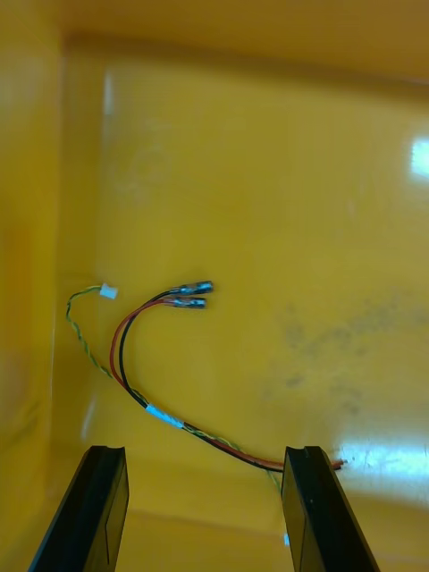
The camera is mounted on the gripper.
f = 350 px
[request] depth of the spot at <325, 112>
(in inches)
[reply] Approx. 6.3 inches.
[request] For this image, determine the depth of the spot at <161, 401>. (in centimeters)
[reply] Approx. 20.2 centimeters.
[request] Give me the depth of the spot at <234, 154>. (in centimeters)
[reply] Approx. 16.8 centimeters.
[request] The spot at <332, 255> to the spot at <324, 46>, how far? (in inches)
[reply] Approx. 3.6 inches.
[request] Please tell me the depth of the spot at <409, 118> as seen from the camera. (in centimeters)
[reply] Approx. 15.9 centimeters.
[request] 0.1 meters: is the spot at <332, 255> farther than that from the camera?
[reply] Yes.
